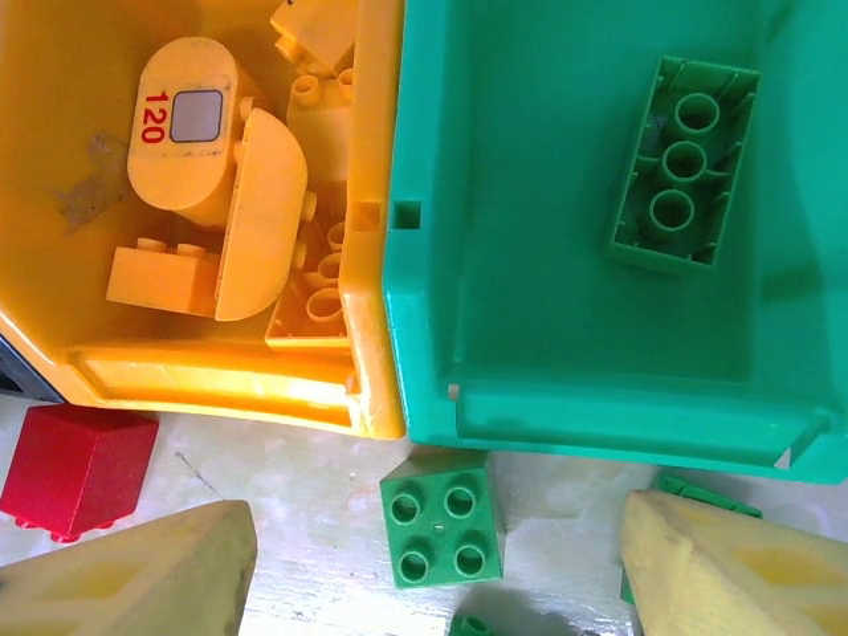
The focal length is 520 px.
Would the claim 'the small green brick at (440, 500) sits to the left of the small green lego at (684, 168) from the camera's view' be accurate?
Yes.
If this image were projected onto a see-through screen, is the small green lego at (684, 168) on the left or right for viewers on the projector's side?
Right.
